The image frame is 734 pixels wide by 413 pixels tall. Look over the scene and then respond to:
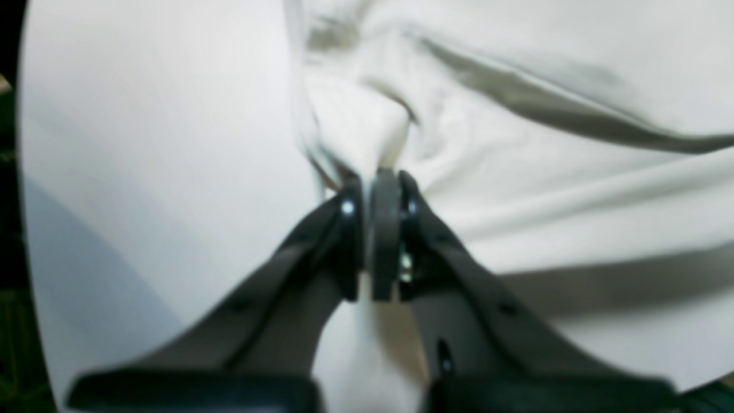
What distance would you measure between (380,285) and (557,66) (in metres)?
0.155

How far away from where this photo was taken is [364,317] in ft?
0.676

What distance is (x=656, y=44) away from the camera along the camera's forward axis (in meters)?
0.175

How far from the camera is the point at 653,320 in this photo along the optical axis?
0.600ft

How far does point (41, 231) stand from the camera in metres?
0.230

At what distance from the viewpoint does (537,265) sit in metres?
0.170

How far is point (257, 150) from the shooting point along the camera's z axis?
21.4 cm

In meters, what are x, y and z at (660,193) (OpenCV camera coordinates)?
(0.156, -0.009, 0.167)

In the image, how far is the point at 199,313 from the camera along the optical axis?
21.7cm

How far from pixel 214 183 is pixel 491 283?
20.4 cm

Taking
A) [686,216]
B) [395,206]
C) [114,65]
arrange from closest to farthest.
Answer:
[395,206]
[686,216]
[114,65]

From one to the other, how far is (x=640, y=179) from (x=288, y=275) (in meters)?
0.192

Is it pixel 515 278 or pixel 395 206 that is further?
pixel 515 278

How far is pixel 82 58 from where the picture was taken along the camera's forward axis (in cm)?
23.3

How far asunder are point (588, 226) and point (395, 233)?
5.24 inches

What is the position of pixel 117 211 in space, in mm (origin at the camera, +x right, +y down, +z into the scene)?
(-185, 1, 224)

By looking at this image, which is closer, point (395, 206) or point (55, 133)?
point (395, 206)

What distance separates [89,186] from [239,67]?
0.143m

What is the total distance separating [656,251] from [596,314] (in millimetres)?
49

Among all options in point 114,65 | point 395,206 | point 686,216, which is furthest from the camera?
point 114,65

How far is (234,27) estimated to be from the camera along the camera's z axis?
218 mm

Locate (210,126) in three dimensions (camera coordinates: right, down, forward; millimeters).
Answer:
(-114, -59, 218)

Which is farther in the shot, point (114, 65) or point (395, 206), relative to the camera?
point (114, 65)
